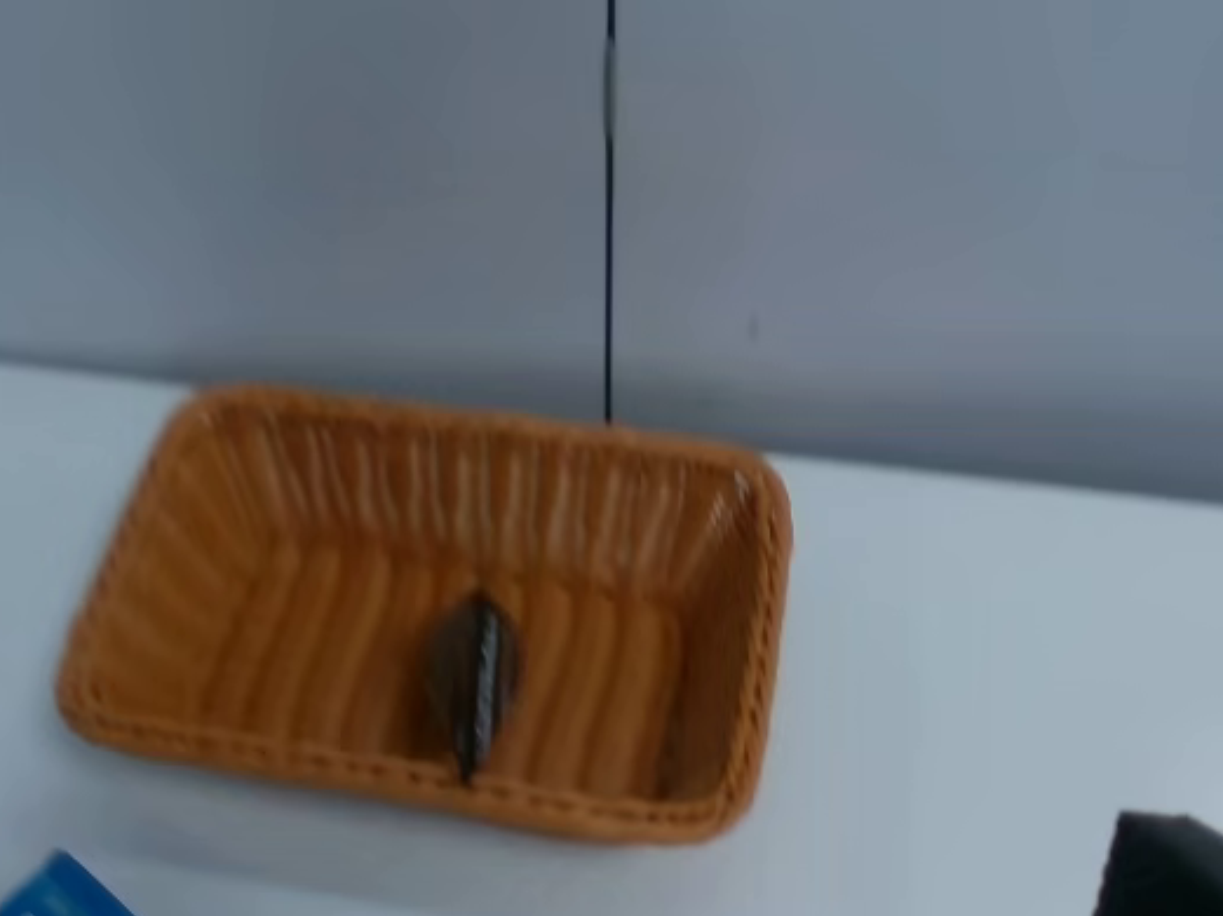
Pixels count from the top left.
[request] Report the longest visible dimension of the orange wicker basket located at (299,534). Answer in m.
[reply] 0.297 meters.
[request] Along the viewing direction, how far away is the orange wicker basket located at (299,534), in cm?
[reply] 72.4 centimeters.
